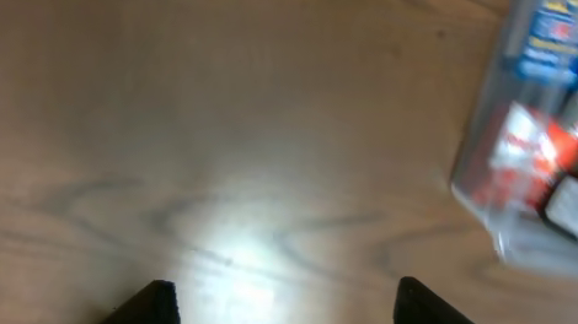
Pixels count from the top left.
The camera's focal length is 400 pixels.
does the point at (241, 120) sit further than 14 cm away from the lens yes
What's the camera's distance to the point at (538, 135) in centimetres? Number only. 31.8
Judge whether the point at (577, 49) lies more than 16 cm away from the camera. yes
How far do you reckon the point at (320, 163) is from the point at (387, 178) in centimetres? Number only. 6.3
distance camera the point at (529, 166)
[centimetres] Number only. 32.6
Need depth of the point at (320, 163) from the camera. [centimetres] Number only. 35.3
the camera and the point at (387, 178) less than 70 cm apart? yes
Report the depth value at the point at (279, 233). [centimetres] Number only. 36.8
